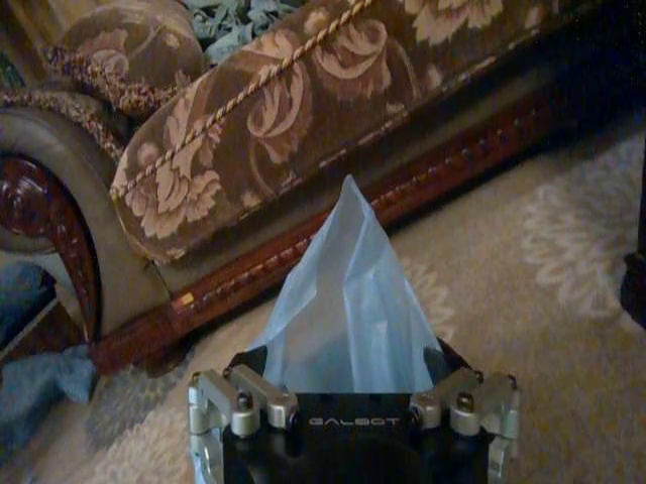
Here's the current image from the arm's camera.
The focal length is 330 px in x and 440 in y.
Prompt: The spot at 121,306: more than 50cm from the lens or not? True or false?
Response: True

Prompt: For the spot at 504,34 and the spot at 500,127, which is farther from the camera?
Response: I'd go with the spot at 500,127.

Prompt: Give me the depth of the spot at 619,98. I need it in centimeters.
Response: Around 74.3cm.

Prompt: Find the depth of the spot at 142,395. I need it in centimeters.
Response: It's roughly 91.9cm from the lens.

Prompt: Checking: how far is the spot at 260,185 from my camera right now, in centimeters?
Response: About 65.7cm.

